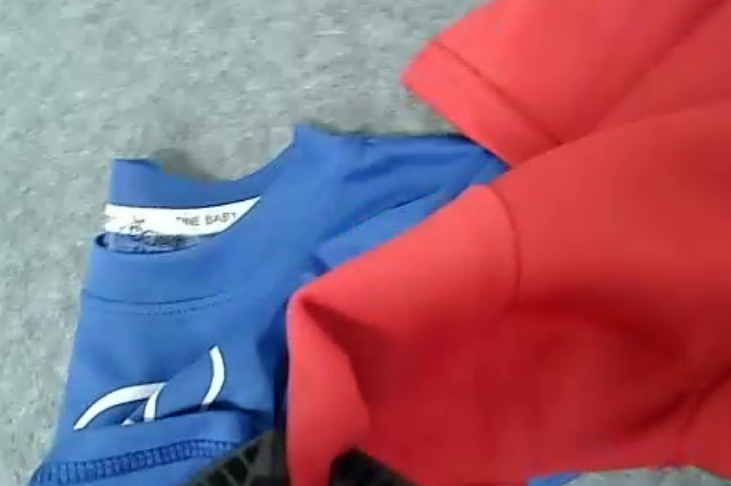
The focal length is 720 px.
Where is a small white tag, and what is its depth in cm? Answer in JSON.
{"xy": [123, 219], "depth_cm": 27.0}
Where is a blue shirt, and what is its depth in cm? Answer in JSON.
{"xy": [199, 262], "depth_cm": 26.7}
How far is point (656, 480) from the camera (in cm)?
22.2
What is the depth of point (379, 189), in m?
0.253
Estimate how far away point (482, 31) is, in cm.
24.2
